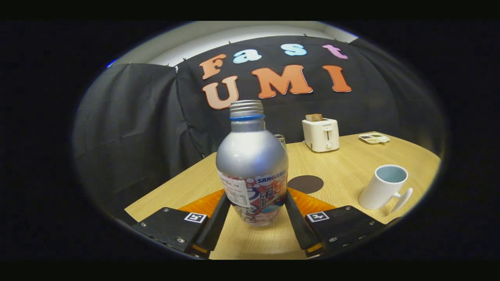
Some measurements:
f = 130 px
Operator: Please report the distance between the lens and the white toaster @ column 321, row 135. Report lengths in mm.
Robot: about 486 mm
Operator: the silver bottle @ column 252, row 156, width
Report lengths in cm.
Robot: about 5.7 cm
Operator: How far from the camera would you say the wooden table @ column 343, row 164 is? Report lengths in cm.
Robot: about 35.9 cm
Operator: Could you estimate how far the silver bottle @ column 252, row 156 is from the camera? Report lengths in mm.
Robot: about 89 mm
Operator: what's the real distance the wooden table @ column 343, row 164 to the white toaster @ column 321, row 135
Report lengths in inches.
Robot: about 7.1 in
